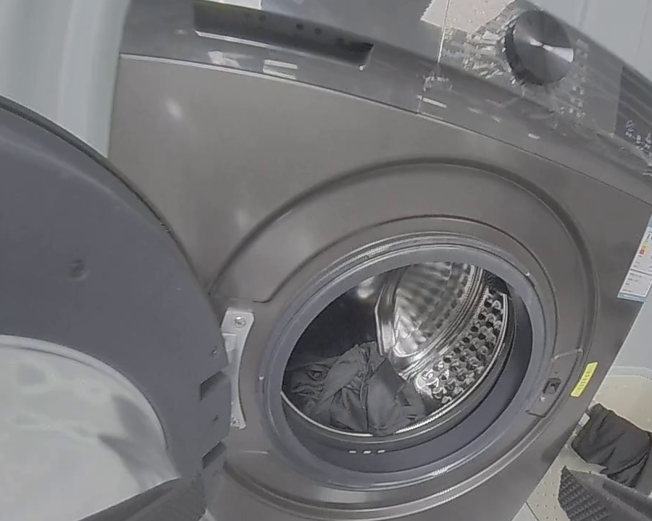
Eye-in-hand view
Which has the lower depth value, the spot at pixel 374,114 or the spot at pixel 130,380? The spot at pixel 130,380.
camera to the spot at pixel 554,69 longer than camera to the spot at pixel 72,378? True or false? True.
Say how far the spot at pixel 374,114 is from the spot at pixel 554,69. 150mm.
What is the distance between the camera and the spot at pixel 182,71? 237mm.
Determine whether the spot at pixel 181,99 is positioned farther from the camera than the spot at pixel 106,230. True or false? True.
Tell me how far it is between the spot at pixel 181,99 and the spot at pixel 72,378. 187mm.
